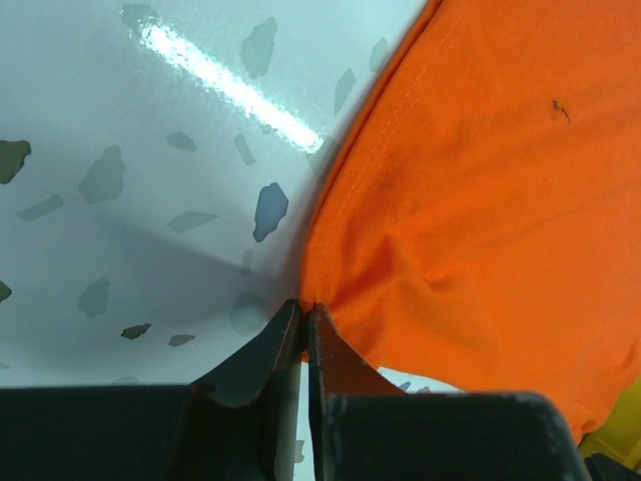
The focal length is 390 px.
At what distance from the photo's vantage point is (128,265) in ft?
0.390

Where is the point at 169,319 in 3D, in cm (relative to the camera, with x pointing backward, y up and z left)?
(-13.4, -2.6, 5.4)

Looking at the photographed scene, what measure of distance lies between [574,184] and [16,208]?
26.6 centimetres

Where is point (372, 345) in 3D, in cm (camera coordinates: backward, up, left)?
(-18.9, -4.9, -2.2)

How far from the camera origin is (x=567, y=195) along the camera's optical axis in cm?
23.4

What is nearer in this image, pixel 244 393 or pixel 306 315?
pixel 244 393

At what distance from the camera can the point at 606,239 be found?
0.293 m

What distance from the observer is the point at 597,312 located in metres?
0.343

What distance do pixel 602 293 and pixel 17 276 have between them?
39.6 cm

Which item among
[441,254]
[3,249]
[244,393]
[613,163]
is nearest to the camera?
[244,393]

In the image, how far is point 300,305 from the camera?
14.1 centimetres

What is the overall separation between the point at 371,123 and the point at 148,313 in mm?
102

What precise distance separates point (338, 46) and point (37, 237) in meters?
0.105

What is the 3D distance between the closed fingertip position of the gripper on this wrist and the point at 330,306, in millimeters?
21

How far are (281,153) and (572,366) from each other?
367 mm

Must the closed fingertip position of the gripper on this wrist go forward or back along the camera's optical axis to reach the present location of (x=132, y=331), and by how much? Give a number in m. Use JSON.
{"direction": "back", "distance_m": 0.020}

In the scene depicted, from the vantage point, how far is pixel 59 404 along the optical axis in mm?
32

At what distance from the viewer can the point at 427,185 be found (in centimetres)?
16.9

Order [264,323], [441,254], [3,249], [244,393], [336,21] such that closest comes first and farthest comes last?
[244,393] → [3,249] → [336,21] → [264,323] → [441,254]

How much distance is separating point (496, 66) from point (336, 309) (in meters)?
0.123

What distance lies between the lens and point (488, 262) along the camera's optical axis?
219 mm

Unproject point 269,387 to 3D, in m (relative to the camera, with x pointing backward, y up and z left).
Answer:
(-0.072, -0.026, 0.011)

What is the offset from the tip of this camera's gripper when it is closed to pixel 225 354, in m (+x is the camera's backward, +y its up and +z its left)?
(-0.005, -0.019, 0.032)

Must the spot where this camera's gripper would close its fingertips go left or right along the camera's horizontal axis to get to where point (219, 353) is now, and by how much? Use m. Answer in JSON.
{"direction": "left", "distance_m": 0.033}

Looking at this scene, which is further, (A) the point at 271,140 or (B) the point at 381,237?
(B) the point at 381,237

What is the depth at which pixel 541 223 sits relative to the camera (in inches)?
9.13

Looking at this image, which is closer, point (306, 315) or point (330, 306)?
point (306, 315)
